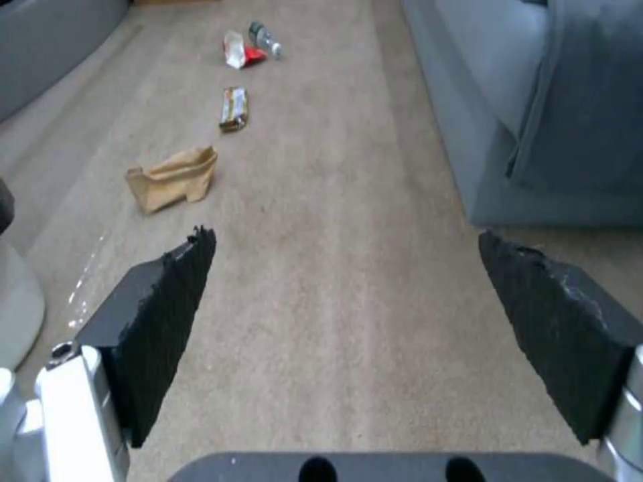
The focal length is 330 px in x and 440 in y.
- Please tell me the depth of the paper bag located at (173,180) as seen from the camera. (in m) Use a full sentence.
- Measured from the camera, the paper bag located at (173,180) is 0.704 m away.
- Estimate how far from the lens the surface at (181,140) is. (in m) Use a full sentence.
- Measured from the camera, the surface at (181,140) is 0.856 m away.
- Give the depth of the surface at (343,414) relative to the camera. (in m) Use a full sentence.
- Seen from the camera, the surface at (343,414) lies at a depth of 0.447 m.
- The surface at (614,261) vs the surface at (270,94): is the first one farther from the camera? Write 1 for yes and 0 for no.
- 0
